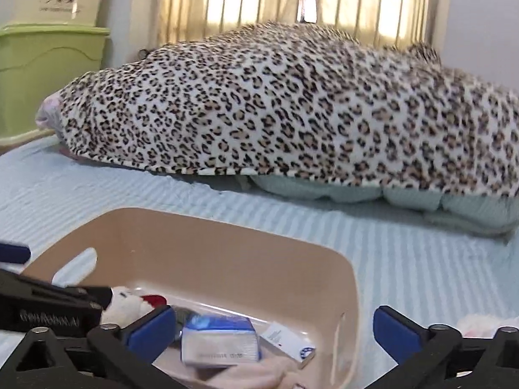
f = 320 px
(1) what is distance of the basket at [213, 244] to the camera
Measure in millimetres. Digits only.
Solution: 356
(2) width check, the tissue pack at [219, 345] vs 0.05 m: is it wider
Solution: Yep.
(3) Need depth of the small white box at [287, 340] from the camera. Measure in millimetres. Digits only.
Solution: 338
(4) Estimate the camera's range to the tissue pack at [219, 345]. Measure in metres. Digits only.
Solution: 0.247
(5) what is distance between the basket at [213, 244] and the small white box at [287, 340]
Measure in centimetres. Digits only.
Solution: 13.7
